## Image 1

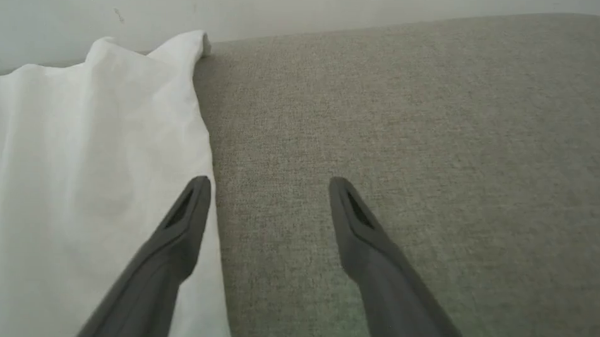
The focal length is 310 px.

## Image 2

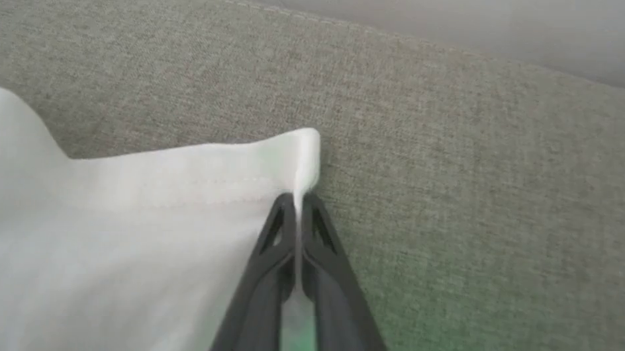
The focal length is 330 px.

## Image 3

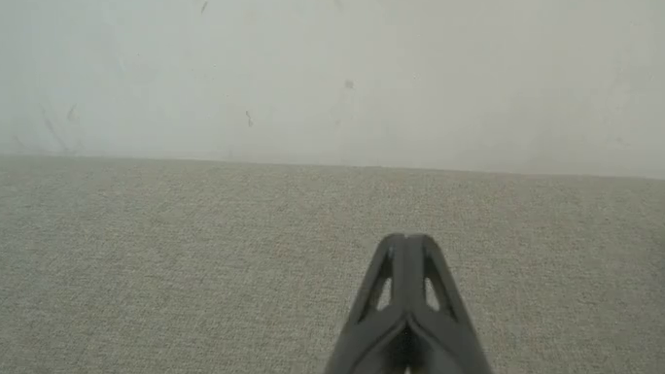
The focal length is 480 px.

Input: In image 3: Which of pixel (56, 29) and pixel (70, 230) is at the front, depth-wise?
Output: pixel (70, 230)
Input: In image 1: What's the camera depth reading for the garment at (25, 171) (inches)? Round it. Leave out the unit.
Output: 6
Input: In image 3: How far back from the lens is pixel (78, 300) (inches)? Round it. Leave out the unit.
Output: 11
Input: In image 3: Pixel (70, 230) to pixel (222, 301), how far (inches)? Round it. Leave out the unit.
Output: 6
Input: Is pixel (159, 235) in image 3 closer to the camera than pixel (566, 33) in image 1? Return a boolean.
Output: False
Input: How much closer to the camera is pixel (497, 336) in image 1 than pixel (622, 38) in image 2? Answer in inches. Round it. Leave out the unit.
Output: 3
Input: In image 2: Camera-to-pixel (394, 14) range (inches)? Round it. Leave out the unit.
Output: 8
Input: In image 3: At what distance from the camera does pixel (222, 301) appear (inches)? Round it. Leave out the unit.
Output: 11
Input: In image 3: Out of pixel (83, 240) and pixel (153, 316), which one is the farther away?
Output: pixel (83, 240)
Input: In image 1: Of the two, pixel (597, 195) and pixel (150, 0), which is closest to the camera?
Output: pixel (597, 195)
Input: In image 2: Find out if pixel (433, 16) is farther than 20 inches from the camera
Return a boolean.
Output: False
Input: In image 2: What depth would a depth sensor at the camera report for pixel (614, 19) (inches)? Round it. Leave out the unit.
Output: 7
